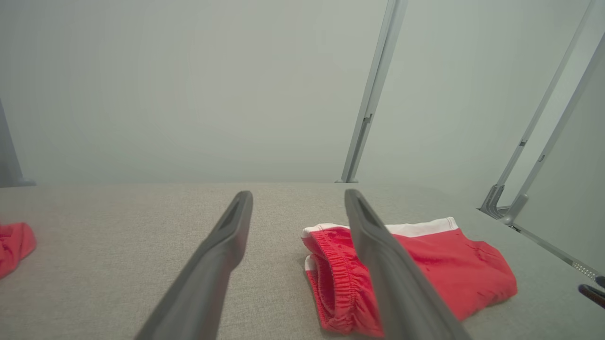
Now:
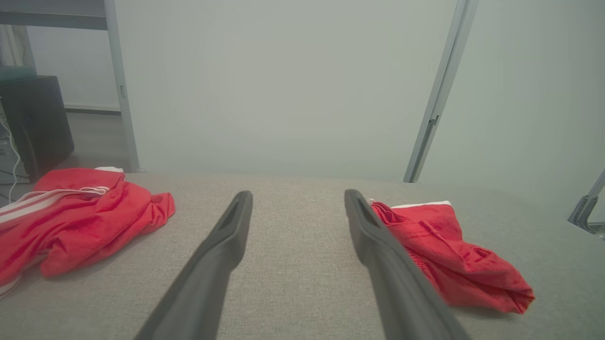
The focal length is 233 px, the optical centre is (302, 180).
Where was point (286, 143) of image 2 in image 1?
[214, 143]
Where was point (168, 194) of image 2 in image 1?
[22, 225]
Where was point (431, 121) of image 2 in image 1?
[365, 119]
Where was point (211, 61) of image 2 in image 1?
[111, 42]
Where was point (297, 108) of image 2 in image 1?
[224, 103]
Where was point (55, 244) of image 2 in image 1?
out of view
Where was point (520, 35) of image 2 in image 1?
[444, 39]
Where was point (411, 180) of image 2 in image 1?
[348, 179]
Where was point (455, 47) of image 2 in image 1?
[386, 46]
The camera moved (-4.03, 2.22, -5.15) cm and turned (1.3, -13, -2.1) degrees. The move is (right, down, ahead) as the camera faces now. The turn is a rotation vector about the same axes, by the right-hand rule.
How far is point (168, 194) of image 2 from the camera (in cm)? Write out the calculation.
Same point in image 1: (22, 225)
Lens distortion: too large to triangulate
Depth ≈ 33.0 cm
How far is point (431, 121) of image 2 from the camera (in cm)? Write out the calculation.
Same point in image 1: (365, 119)
Lens distortion: small
With the camera's turn undone = (365, 119) rotated by (-1.3, 13, 2.1) degrees = (428, 123)
Shift in x = 428 - 431 = -3 px, too small to triangulate
Depth ≈ 79.7 cm
